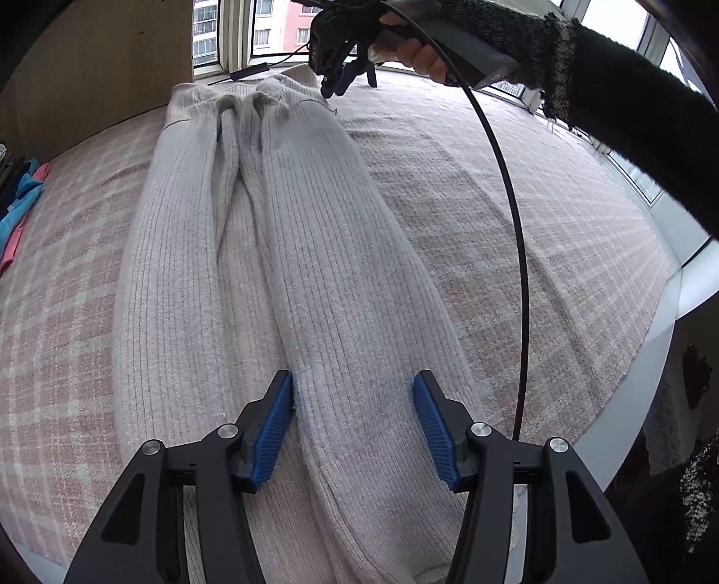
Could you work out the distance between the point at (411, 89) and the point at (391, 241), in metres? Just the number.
0.462

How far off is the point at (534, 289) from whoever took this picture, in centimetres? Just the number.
21.3

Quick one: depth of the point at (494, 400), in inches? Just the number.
6.1

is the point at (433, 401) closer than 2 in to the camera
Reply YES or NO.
NO

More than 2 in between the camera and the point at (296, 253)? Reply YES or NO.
YES

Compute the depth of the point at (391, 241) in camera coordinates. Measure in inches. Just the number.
5.9

